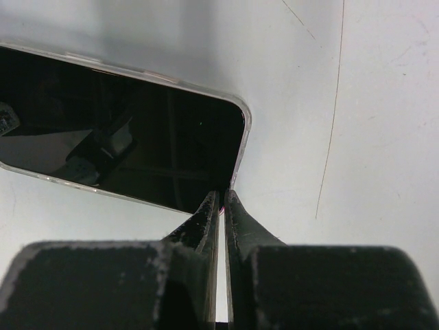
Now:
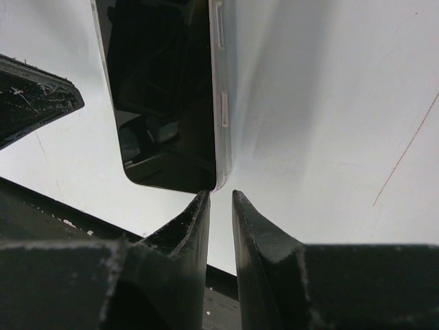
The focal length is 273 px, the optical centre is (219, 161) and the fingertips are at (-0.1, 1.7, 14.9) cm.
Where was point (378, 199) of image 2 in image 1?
[319, 213]
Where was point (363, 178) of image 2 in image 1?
[301, 199]
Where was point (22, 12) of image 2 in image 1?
out of view
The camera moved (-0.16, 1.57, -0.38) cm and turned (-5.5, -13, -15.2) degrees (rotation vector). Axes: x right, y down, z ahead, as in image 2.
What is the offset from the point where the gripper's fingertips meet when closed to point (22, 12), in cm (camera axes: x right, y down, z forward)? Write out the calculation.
Match in image 1: out of view, so can't triangulate
Estimated depth ~ 19.3 cm
Right of the camera ~ -13.7 cm
Down from the camera ~ -10.3 cm
From the fingertips = (right, down, depth) - fingertips = (-13.7, -10.3, 19.3) - (-0.1, 1.7, 14.9) = (-13.6, -12.0, 4.4) cm
Between the fingers? no
